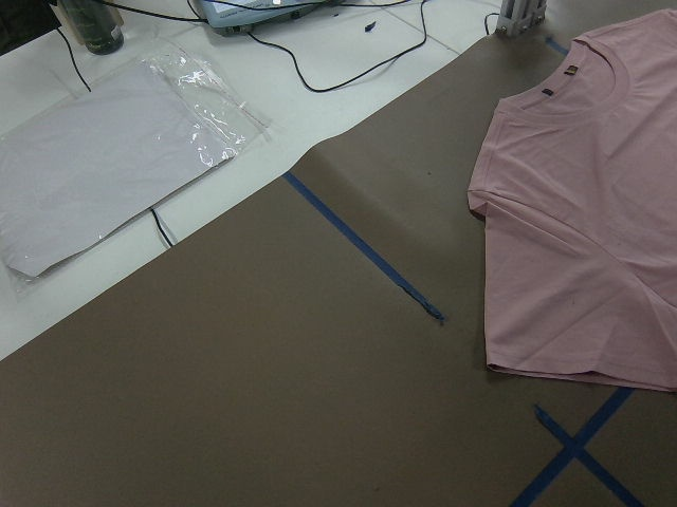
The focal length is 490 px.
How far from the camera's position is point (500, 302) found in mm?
471

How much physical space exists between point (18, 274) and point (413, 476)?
574 mm

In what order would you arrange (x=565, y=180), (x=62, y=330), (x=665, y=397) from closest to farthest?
(x=665, y=397) < (x=62, y=330) < (x=565, y=180)

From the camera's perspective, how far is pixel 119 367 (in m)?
0.468

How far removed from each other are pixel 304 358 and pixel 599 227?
32.8cm

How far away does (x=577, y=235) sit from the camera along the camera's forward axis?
1.651ft

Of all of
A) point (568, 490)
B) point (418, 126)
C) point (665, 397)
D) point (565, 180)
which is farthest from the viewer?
point (418, 126)

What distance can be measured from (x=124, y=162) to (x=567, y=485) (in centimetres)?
69.6

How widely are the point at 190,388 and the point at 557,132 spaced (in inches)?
19.32

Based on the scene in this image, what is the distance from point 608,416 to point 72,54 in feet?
3.287

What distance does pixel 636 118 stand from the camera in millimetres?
577

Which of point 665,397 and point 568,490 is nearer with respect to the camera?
point 568,490

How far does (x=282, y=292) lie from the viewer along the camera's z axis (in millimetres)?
496

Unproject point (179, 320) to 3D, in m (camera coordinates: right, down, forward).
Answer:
(-0.159, 0.064, 0.489)

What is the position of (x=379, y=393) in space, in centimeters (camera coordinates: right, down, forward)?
(3.6, 12.2, 43.6)

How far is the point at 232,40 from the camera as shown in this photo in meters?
0.890

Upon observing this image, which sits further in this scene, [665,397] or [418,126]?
[418,126]

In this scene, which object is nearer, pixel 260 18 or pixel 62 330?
pixel 62 330

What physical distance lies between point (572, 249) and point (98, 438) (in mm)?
482

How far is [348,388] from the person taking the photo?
1.447 ft

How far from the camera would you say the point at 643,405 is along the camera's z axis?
41.4 cm

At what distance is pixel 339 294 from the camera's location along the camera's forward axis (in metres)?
0.490

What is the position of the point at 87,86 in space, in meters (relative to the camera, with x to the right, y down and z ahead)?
(-0.434, -0.294, 0.847)
